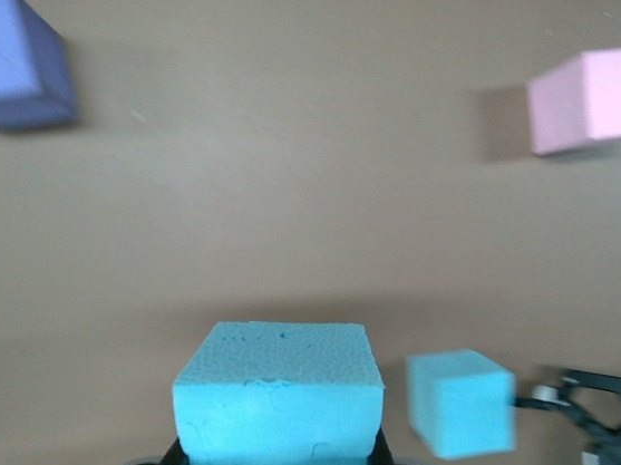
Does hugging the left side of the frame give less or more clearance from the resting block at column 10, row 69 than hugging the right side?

less

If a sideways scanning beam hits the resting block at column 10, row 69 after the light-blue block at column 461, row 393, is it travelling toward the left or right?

left

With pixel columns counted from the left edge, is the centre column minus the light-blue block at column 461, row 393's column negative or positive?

negative

